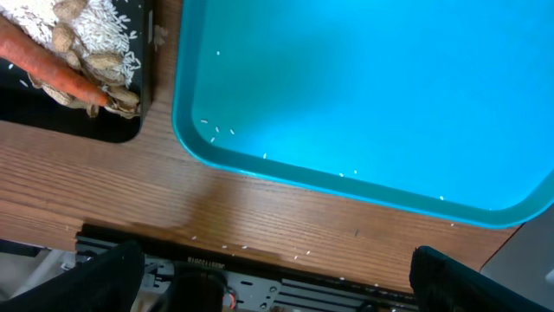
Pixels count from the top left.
For the jaws to reach the carrot seen at (x=22, y=51), they need to travel 18.5 cm left, 5.2 cm up and 14.4 cm forward.
In the end effector's own frame, reaching the black tray seen at (x=29, y=108) takes a move of 21.6 cm left, 0.3 cm up and 16.5 cm forward.
